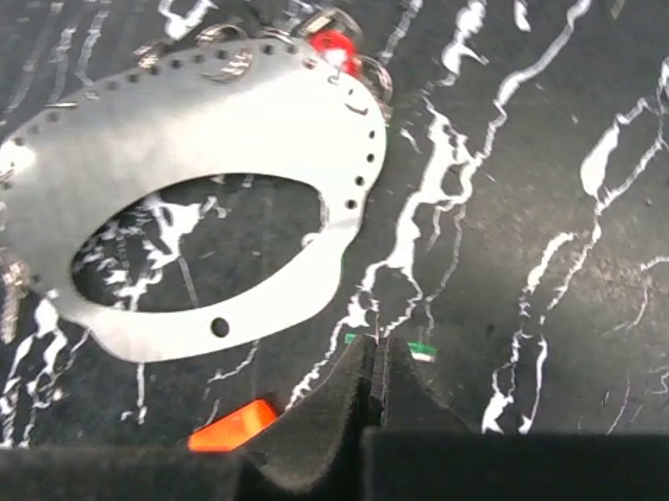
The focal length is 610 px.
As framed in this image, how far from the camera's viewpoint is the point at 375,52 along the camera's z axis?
0.803 feet

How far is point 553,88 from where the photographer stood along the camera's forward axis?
0.222m

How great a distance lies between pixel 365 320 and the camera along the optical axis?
239 mm

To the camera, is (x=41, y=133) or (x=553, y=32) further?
(x=41, y=133)

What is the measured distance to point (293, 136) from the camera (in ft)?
0.805

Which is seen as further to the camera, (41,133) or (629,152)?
(41,133)

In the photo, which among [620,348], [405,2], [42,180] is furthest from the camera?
[42,180]

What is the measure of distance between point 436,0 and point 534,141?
0.069 metres

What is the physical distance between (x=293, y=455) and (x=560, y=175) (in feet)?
0.584

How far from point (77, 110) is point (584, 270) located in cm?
21.4

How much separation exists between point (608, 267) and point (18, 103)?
26.7 centimetres

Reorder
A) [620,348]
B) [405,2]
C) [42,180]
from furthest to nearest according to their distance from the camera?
[42,180] > [405,2] > [620,348]

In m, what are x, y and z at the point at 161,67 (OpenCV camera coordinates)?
(-0.069, -0.073, 0.257)

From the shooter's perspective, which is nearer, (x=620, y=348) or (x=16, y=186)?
(x=620, y=348)

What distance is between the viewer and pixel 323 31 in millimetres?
253

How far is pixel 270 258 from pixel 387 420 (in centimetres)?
17.1

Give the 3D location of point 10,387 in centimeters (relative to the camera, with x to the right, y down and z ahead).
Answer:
(-14.5, 6.2, 28.9)

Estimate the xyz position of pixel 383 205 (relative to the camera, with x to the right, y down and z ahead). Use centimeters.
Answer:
(2.0, -1.7, 24.0)

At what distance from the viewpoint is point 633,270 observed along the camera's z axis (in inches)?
8.20

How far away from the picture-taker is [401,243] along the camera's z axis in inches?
9.30

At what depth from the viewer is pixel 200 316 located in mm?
259

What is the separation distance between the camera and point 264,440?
83 mm

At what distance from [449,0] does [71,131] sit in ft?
0.533
